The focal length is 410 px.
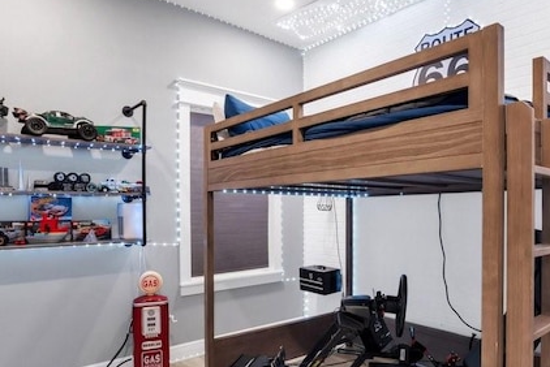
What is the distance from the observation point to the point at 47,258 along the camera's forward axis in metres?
2.66

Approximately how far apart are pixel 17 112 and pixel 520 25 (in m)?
3.11

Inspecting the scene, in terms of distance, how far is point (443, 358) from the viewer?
2.79 m

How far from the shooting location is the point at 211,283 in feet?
8.85

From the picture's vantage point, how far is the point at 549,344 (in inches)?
56.4

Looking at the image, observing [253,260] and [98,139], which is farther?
[253,260]

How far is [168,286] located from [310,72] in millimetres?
2454

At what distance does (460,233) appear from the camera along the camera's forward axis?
9.04 ft

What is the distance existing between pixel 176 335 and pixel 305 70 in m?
2.76

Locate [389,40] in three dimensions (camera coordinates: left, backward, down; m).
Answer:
(-0.94, -3.39, -1.16)

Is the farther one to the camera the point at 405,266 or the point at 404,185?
the point at 405,266

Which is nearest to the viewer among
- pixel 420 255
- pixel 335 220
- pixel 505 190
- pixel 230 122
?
pixel 505 190

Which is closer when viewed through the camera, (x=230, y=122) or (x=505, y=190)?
(x=505, y=190)

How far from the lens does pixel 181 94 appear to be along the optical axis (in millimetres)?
3303

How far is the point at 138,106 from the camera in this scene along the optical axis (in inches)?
116

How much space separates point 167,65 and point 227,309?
2.05 meters

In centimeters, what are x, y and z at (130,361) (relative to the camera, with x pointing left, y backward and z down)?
(103, -288, 128)

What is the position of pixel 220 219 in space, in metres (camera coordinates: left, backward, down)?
(0.48, -3.68, 0.33)

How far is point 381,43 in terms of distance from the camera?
11.3 ft

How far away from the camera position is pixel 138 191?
287 centimetres

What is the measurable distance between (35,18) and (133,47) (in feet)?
1.96

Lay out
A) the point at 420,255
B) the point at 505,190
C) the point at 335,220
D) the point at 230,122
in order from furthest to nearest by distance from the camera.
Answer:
the point at 335,220
the point at 420,255
the point at 230,122
the point at 505,190

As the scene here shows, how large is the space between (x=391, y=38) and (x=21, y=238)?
9.87 feet
